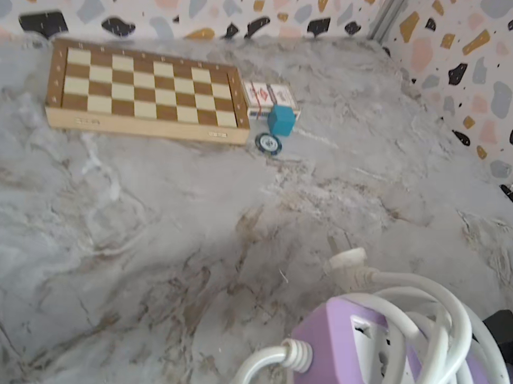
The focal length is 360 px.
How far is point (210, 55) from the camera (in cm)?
57.0
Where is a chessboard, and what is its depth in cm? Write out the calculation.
Location: (116, 90)
Edge pixels: (48, 82), (245, 100)
Span in the image = sqrt((245 - 48)^2 + (100 - 82)^2) = 198 px
True span: about 23.6 cm
Distance = focal length * true span / span in the image = 360 * 23.6 / 198 = 42.9 cm
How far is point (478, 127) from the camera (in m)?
0.70
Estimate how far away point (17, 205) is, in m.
0.35
